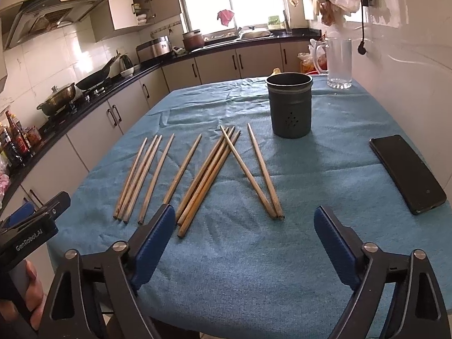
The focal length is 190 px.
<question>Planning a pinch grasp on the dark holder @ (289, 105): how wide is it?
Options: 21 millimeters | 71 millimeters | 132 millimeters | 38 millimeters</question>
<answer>71 millimeters</answer>
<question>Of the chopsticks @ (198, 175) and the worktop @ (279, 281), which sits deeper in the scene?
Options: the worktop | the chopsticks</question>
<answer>the chopsticks</answer>
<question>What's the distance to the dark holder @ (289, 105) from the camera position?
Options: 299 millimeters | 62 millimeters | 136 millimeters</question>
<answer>299 millimeters</answer>
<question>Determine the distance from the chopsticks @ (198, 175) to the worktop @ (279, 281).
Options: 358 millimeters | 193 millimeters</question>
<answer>193 millimeters</answer>
